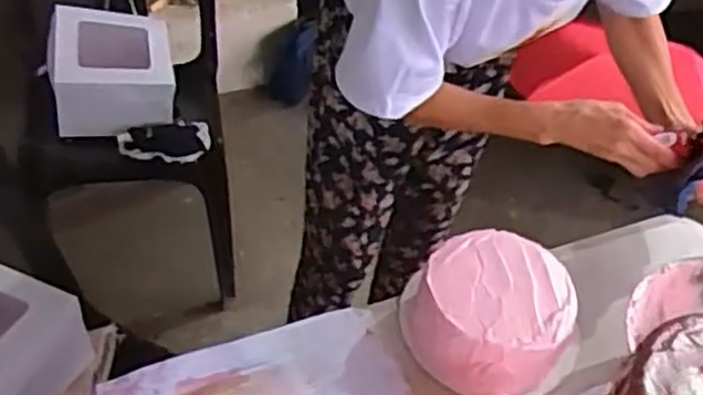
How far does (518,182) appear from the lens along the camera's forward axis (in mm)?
2212

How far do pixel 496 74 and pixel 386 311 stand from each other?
0.47 m

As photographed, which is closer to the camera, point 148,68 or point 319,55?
point 319,55

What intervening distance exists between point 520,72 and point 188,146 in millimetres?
807

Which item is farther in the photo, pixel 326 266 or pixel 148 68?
pixel 148 68

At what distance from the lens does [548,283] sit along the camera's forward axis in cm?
85.6

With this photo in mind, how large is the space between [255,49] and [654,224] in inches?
62.00

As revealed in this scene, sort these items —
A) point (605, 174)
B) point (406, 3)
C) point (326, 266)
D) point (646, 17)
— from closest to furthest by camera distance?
point (406, 3) → point (646, 17) → point (326, 266) → point (605, 174)

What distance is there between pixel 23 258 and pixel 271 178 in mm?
1089

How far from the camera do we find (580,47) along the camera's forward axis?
1878 millimetres

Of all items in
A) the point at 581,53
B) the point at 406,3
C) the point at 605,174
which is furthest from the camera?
the point at 605,174

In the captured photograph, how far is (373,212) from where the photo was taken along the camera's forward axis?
1286mm

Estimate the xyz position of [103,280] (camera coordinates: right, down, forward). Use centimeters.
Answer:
(-68.9, 23.0, 223.2)

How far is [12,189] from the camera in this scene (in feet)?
3.90

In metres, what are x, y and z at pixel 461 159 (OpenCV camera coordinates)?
(0.183, -0.062, 1.348)

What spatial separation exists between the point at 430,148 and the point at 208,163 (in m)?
0.56

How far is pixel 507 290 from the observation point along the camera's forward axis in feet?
2.71

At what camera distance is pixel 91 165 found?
65.97 inches

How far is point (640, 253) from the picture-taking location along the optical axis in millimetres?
1000

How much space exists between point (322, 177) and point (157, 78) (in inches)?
20.39

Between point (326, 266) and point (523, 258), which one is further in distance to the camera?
point (326, 266)

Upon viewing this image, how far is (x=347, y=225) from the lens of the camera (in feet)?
4.22

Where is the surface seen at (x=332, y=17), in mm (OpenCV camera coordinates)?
(-27, -253, 1135)
